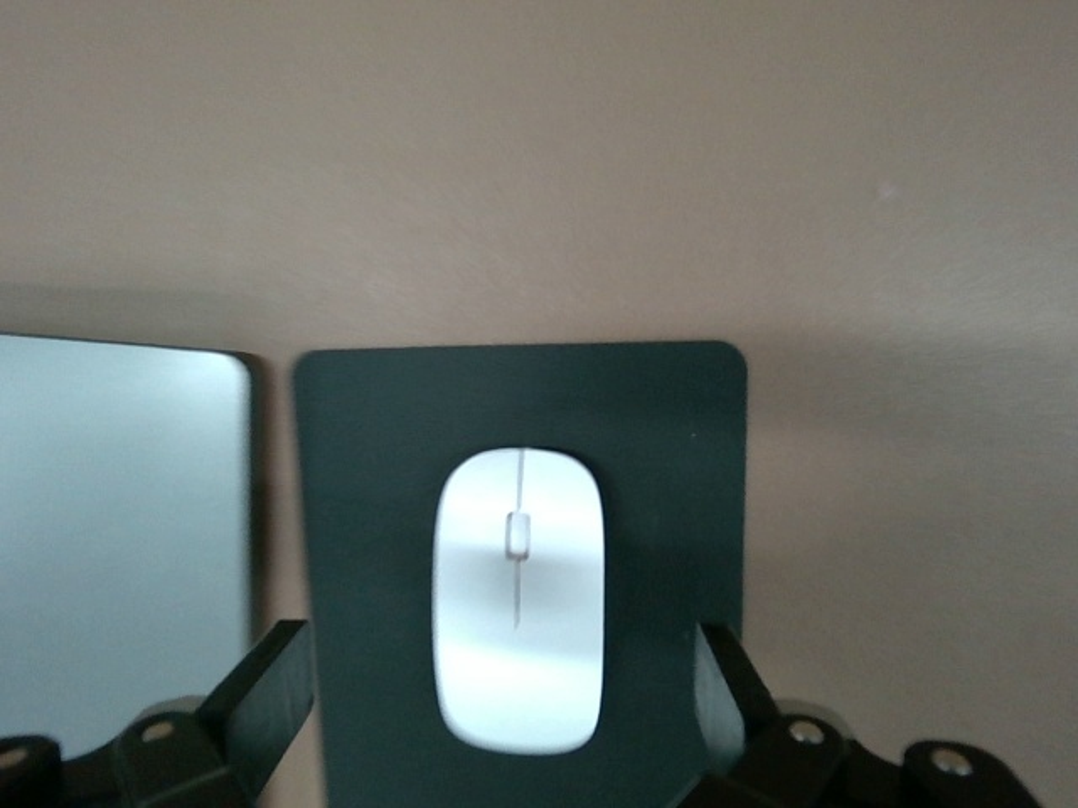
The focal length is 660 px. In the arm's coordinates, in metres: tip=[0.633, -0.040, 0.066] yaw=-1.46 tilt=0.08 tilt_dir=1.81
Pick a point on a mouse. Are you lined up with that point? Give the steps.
Mouse: at (517, 598)
Going straight down, the gripper lands at: (528, 574)
Error right in the image ~ -0.004 m
Error up in the image ~ -0.009 m
Image right, in the arm's axes = (cos(yaw), sin(yaw)) = (cos(-1.46), sin(-1.46)) = (0.111, -0.994)
Image up, in the arm's axes = (-sin(yaw), cos(yaw)) = (0.994, 0.111)
Move = error right * image right + error up * image up = -0.004 * (0.111, -0.994) + (-0.009) * (0.994, 0.111) = (-0.009, 0.003) m
Target = tip + move = (0.633, -0.040) + (-0.009, 0.003) = (0.624, -0.037) m
Length of the move = sqrt((-0.009)**2 + 0.003**2) = 0.009 m
Lined up (within 0.02 m)? 0.009 < 0.02, so yes
